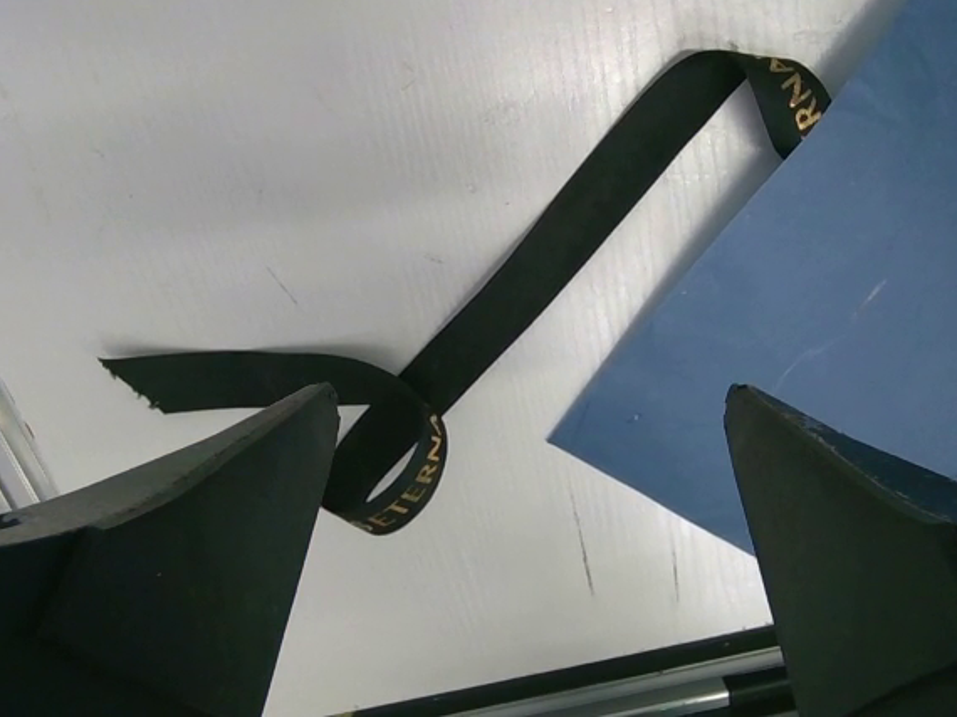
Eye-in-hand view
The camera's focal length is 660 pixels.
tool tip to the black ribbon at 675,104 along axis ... 12 cm
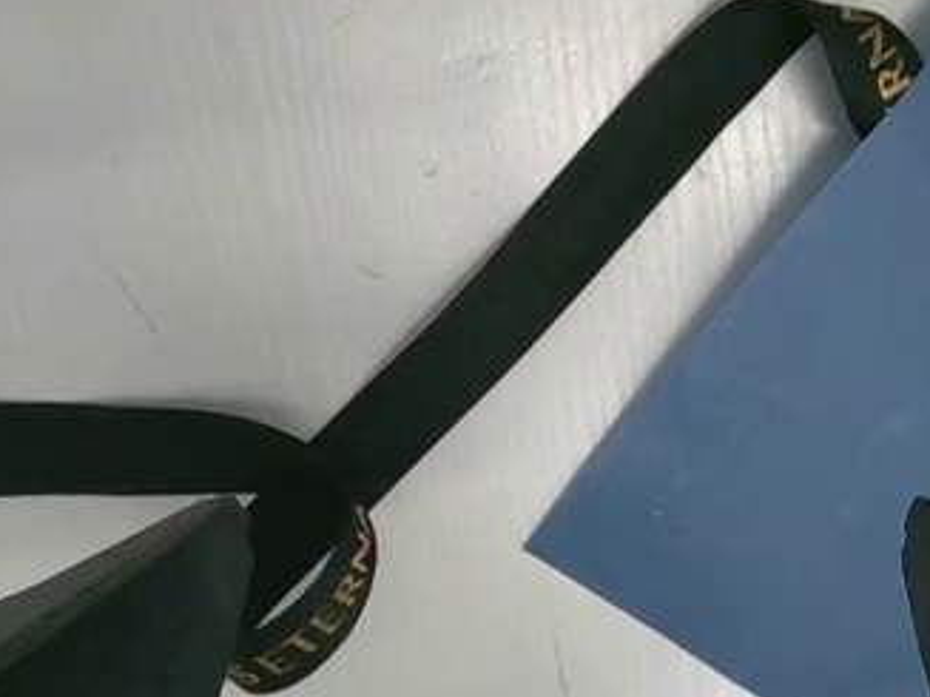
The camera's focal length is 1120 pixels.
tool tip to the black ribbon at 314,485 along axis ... 8 cm
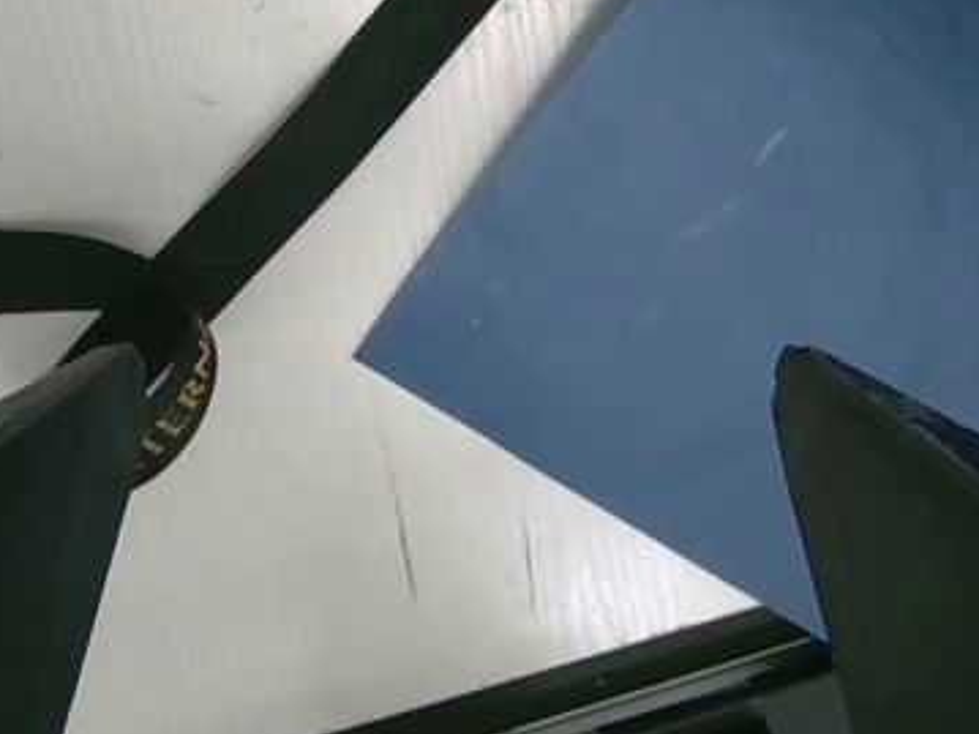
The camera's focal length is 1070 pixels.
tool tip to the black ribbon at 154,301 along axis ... 9 cm
